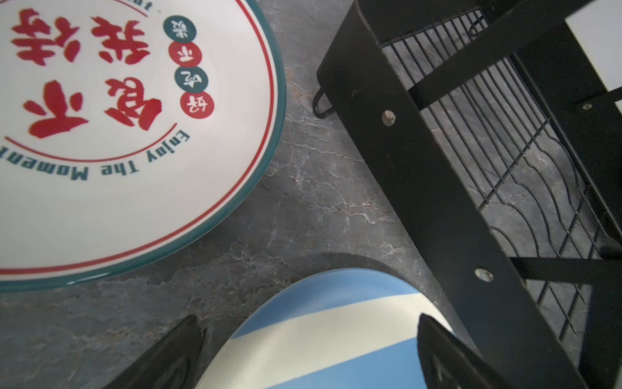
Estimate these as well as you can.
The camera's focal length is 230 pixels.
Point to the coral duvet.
I don't see a coral duvet.
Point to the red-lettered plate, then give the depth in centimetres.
x=106, y=125, 12 centimeters
